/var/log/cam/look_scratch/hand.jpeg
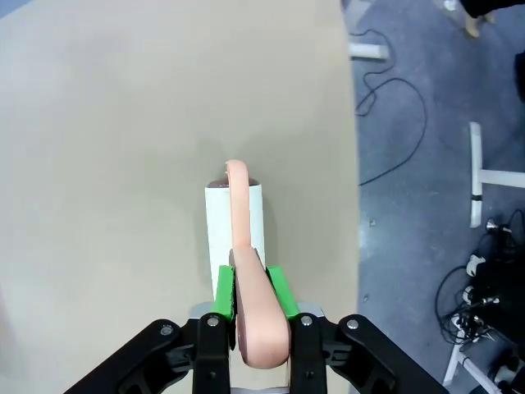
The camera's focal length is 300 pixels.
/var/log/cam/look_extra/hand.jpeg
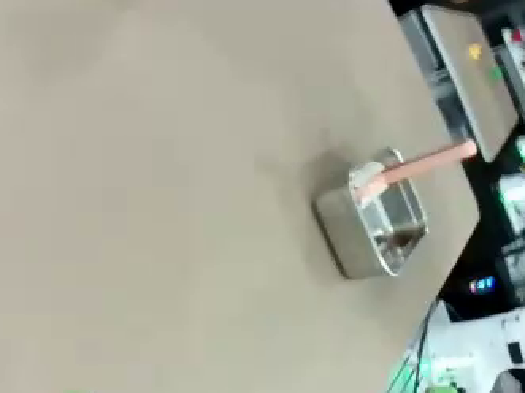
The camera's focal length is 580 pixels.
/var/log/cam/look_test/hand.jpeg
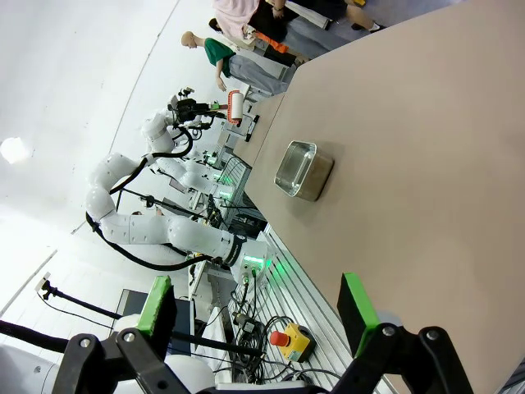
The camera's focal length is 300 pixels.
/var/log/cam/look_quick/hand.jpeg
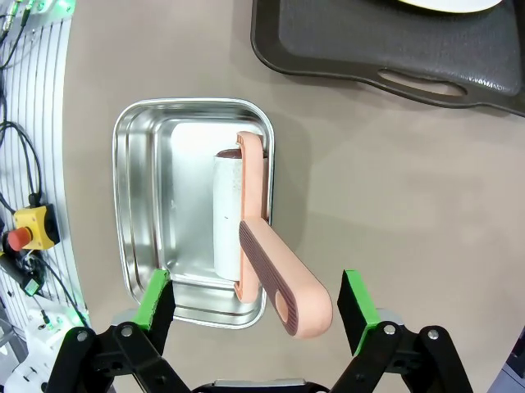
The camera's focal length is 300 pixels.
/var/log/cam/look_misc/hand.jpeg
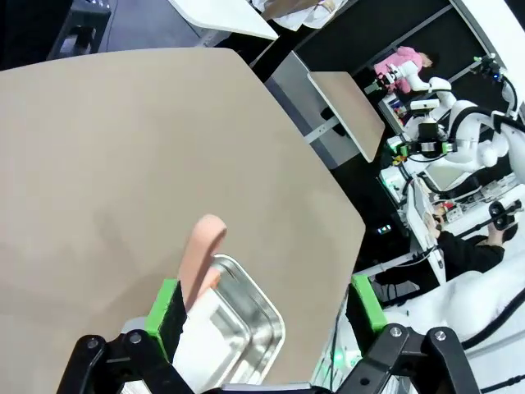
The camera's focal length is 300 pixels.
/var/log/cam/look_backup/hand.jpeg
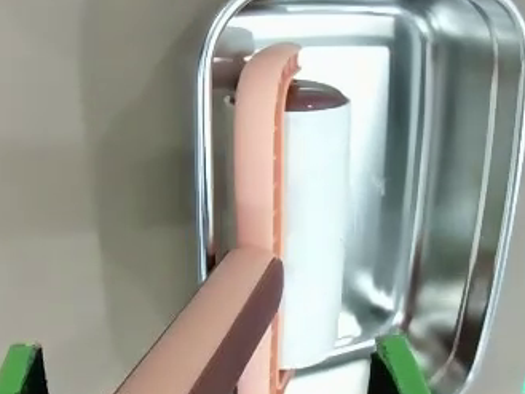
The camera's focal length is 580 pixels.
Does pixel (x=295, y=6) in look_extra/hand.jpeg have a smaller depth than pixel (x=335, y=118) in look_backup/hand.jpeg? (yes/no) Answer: no
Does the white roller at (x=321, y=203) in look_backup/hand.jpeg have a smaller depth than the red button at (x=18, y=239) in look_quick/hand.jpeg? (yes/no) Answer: yes
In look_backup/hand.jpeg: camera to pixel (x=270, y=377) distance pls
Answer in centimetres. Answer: 20.2 cm
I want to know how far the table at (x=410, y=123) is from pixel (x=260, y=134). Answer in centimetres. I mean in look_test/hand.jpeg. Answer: 187.7 cm
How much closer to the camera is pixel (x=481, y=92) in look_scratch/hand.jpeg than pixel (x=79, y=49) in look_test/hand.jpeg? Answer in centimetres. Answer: 213.2 cm
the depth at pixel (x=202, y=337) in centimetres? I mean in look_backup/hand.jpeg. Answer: 13.8 cm
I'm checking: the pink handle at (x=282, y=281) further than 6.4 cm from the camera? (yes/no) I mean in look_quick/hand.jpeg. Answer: yes
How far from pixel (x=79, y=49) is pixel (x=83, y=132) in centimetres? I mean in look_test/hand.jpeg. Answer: 121.5 cm
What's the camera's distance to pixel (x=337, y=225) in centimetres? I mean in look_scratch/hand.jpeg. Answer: 26.4 cm
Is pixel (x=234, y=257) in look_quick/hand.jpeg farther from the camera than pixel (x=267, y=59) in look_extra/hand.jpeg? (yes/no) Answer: no
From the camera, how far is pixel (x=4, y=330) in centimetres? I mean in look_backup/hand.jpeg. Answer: 21.6 cm
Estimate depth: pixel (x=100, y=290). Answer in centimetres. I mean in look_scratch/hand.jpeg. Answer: 26.8 cm
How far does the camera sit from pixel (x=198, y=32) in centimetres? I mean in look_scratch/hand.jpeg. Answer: 23.9 cm
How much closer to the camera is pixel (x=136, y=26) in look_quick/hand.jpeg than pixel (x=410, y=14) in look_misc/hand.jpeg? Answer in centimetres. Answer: 292.8 cm
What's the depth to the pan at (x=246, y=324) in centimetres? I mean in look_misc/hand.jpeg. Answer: 34.5 cm
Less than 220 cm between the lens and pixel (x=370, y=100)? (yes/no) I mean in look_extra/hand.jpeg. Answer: yes
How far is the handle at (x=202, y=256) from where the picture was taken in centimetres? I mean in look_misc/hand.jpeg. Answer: 18.5 cm
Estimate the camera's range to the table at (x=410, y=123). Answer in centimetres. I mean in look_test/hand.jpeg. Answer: 43.8 cm
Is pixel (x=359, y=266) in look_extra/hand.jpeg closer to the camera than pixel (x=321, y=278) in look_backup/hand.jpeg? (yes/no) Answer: no
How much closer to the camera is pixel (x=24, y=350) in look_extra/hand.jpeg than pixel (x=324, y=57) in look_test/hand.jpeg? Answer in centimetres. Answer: 61.4 cm
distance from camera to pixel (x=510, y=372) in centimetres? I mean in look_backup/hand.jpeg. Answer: 35.3 cm
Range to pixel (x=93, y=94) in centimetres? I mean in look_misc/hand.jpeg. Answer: 35.0 cm
